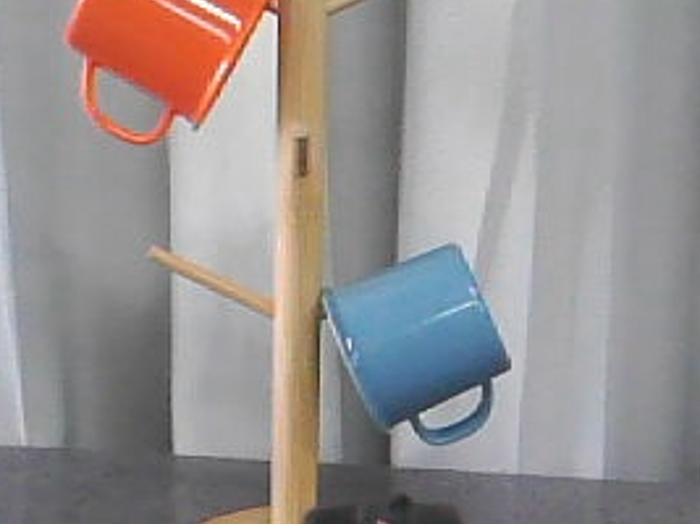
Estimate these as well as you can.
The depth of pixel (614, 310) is 726 mm.
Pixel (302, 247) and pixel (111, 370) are 274 mm apart.
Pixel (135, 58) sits 536 mm from the camera.
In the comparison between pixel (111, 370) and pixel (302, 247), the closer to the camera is pixel (302, 247).
